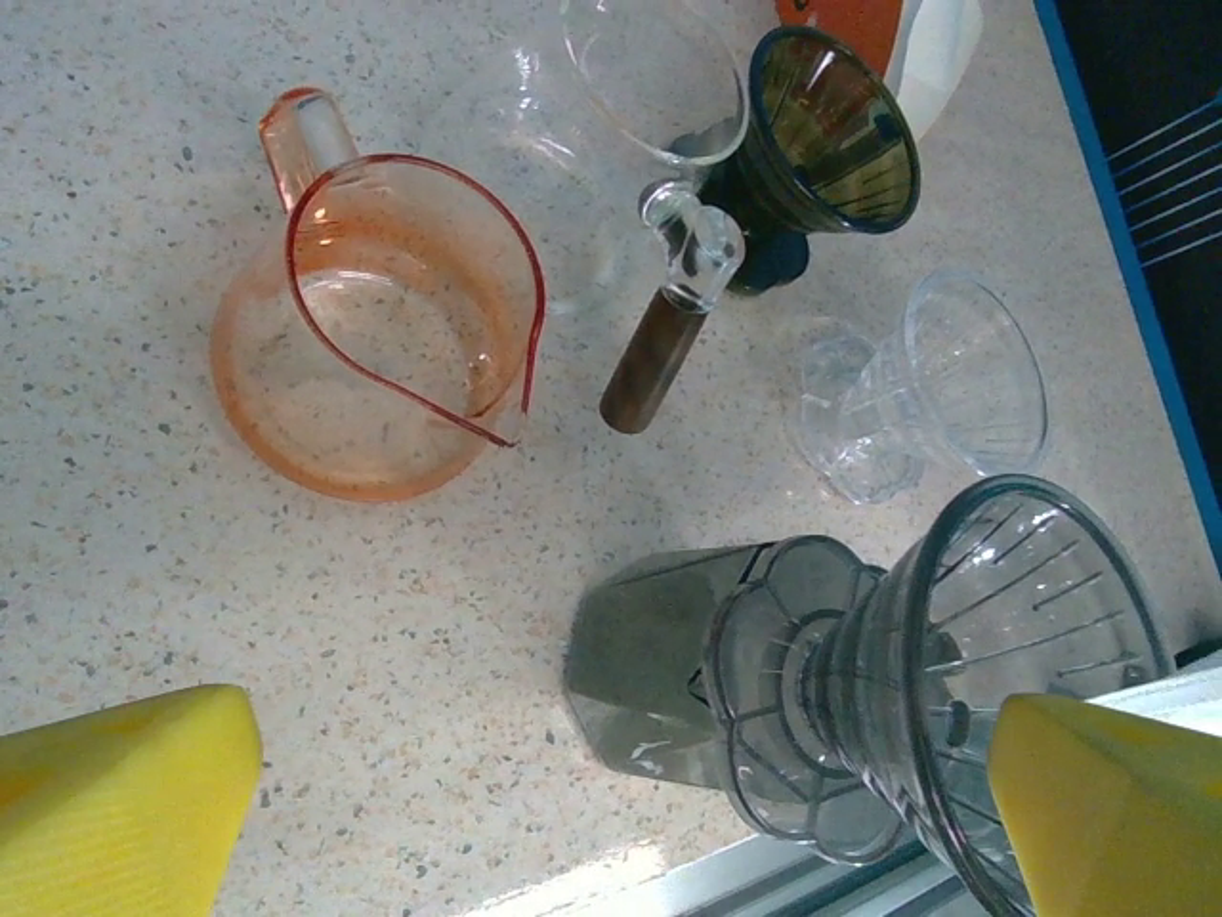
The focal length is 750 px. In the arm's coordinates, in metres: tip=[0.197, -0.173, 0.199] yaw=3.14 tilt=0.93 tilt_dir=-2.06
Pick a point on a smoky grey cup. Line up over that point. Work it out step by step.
Smoky grey cup: pixel (659, 652)
Where the gripper would land: (324, 706)
Offset right in the image ~ 0.090 m
Offset up in the image ~ 0.017 m
Image right, in the arm's axes = (cos(yaw), sin(yaw)) = (cos(3.14), sin(3.14)) = (-1.000, 0.002)
Image up, in the arm's axes = (-sin(yaw), cos(yaw)) = (-0.002, -1.000)
Move = offset right * image right + offset up * image up = 0.090 * (-1.000, 0.002) + 0.017 * (-0.002, -1.000) = (-0.090, -0.017) m
Goal = tip + move = (0.197, -0.173) + (-0.090, -0.017) = (0.107, -0.190) m
Length of the move = sqrt((-0.090)**2 + (-0.017)**2) = 0.092 m
Lined up before moving (within 0.02 m)? 0.092 >= 0.02, so no
